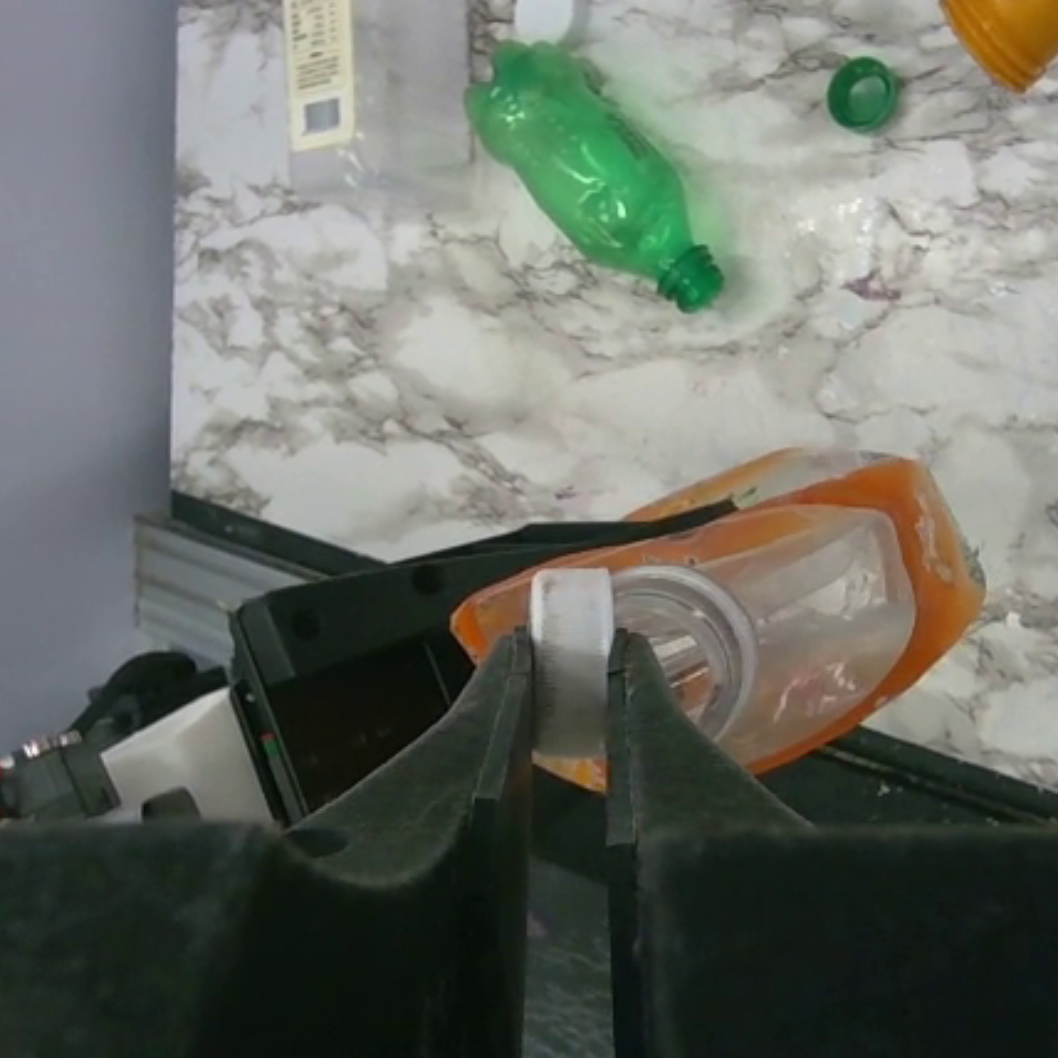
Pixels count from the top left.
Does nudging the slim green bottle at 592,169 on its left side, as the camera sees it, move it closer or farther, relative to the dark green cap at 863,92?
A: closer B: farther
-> A
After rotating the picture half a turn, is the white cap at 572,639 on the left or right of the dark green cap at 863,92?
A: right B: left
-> A
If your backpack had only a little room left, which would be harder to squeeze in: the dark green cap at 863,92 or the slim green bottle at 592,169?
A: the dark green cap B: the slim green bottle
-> B
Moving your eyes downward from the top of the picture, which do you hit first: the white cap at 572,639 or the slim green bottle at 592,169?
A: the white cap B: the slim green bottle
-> B
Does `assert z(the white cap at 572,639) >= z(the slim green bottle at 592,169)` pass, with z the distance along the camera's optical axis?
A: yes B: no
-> B
